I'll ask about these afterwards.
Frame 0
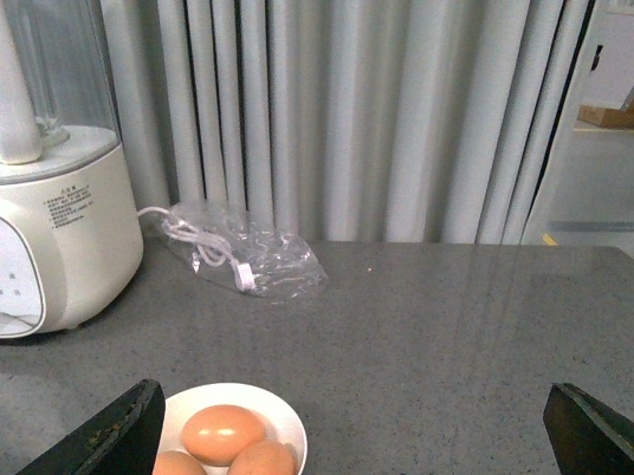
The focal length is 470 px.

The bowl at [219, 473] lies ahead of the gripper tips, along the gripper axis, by 141 mm.
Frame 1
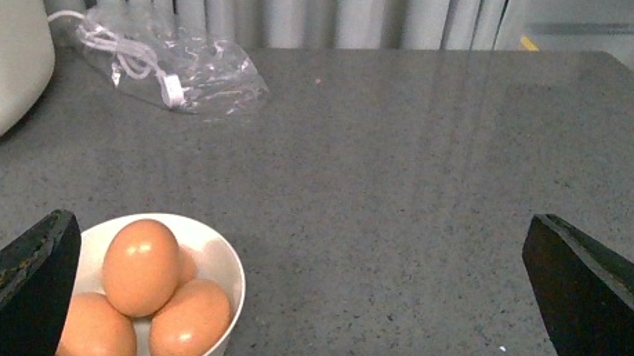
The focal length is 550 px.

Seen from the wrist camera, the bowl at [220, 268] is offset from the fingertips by 26 mm to the left.
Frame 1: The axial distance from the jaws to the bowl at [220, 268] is 168 mm.
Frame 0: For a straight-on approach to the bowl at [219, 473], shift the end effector 70 mm to the left and 203 mm down.
